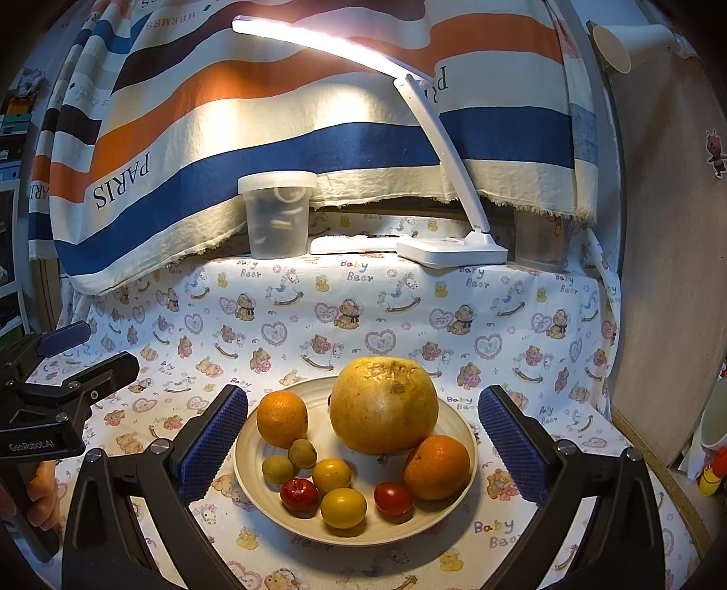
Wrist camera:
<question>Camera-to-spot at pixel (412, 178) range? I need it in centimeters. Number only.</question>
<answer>37.4</answer>
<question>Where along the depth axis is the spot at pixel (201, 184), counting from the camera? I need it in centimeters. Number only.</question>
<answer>27.4</answer>
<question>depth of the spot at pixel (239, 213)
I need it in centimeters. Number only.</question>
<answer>33.4</answer>
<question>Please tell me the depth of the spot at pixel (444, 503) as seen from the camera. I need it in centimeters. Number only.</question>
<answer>14.8</answer>
